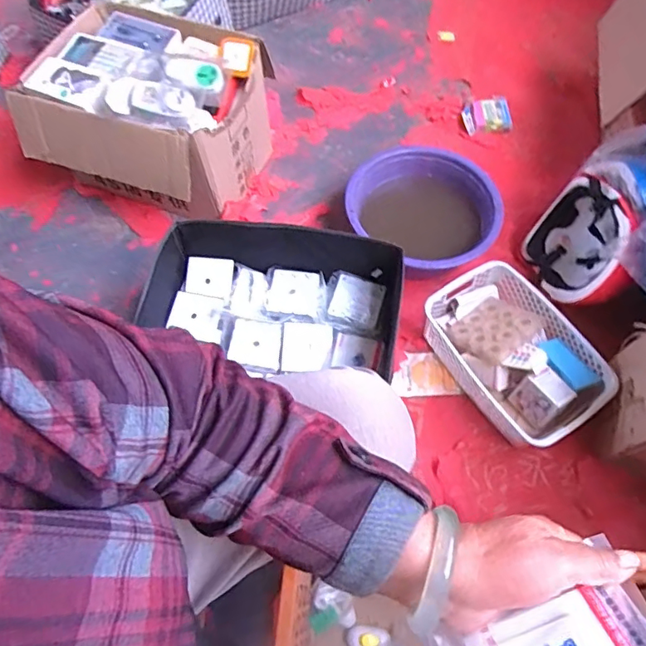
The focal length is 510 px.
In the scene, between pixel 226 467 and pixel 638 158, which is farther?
pixel 638 158

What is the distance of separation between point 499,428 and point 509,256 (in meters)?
0.380

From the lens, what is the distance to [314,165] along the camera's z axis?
3.913 ft

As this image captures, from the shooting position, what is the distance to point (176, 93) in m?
0.857

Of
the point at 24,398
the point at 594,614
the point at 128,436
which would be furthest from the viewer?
the point at 594,614

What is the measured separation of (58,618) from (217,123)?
88.0 cm

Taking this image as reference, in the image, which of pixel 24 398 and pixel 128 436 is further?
pixel 128 436

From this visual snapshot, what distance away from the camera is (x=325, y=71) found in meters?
1.333

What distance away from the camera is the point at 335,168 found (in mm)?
1172

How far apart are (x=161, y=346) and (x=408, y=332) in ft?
2.261

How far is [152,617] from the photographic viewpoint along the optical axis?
0.270m

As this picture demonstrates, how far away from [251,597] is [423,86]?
1.210m

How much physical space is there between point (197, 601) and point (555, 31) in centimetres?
152.8

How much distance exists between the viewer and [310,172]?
3.876ft

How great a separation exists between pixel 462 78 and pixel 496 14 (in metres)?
0.234

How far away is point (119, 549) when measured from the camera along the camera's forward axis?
0.255 m

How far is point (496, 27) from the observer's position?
4.476ft

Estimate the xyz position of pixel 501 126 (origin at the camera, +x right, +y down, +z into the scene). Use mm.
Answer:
(422, -464, 1204)

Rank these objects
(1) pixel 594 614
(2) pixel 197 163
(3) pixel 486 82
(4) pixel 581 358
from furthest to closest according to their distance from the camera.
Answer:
1. (3) pixel 486 82
2. (2) pixel 197 163
3. (4) pixel 581 358
4. (1) pixel 594 614

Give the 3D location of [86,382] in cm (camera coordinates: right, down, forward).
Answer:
(-10.7, 2.7, 22.7)

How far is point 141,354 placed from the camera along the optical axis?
0.999 feet

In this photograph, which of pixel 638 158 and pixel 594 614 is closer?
pixel 594 614

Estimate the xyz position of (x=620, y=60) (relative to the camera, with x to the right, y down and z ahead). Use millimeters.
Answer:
(657, -582, 1132)
